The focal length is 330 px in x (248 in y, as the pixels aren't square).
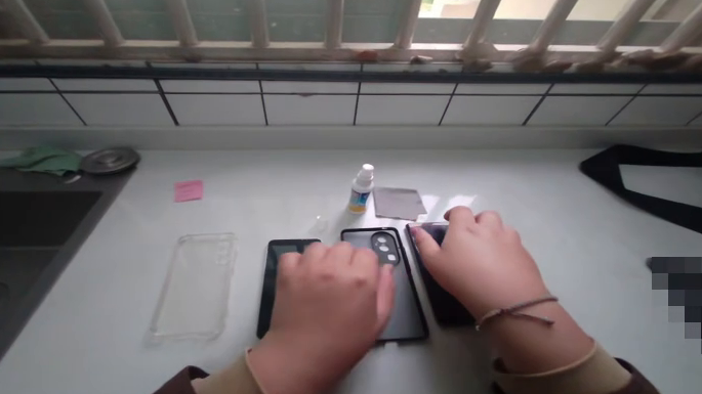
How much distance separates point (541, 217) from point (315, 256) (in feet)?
1.200

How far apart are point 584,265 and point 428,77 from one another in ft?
1.302

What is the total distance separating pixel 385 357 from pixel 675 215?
19.12 inches

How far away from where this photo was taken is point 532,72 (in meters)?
0.482

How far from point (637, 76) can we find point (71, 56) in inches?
32.84

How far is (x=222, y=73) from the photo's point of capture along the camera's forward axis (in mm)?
438

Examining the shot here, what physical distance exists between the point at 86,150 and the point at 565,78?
2.610ft

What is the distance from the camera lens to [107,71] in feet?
1.388

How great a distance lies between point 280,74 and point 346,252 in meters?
0.352

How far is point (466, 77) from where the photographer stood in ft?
1.603

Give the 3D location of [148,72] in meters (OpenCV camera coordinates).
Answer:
(-0.288, -0.236, 0.425)

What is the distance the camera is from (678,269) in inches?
16.44

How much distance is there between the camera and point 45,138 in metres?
0.525

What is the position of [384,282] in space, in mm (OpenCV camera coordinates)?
(31, 109, 336)

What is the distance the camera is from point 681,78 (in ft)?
1.708

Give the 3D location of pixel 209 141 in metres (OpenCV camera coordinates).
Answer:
(-0.255, -0.135, 0.566)

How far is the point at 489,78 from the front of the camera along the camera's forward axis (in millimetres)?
496

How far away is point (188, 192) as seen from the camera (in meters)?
0.485
